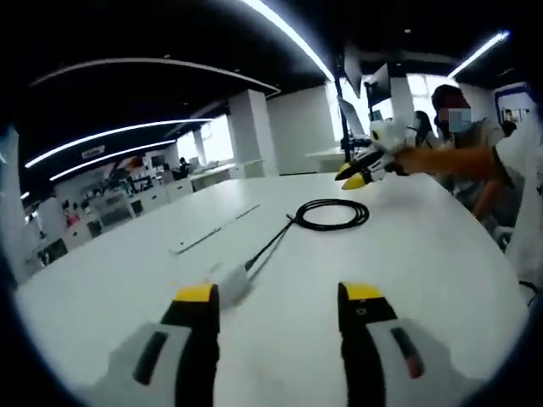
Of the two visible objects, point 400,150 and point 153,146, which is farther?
point 153,146

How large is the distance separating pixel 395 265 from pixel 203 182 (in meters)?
3.17

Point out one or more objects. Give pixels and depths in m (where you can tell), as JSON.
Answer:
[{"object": "charger adapter", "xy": [227, 280], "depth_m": 0.180}, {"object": "white worktop", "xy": [441, 254]}]

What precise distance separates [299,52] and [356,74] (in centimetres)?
284.8

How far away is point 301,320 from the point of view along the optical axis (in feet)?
0.48

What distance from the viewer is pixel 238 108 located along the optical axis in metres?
4.22

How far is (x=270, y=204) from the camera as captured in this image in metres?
0.52

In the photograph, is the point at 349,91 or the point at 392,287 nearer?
the point at 392,287

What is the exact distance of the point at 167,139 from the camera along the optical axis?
535.7cm

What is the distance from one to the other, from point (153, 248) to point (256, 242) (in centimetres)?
26.6

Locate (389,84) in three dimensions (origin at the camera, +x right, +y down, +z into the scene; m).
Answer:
(0.961, -0.985, 1.010)

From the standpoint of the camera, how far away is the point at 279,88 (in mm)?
4386

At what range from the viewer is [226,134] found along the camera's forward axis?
5.18m

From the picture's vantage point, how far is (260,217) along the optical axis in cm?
43.6

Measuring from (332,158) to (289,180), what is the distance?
157.6 cm

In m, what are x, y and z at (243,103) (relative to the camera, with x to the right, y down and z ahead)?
(-0.823, -2.598, 4.111)

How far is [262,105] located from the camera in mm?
4380

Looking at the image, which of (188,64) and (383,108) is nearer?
(188,64)
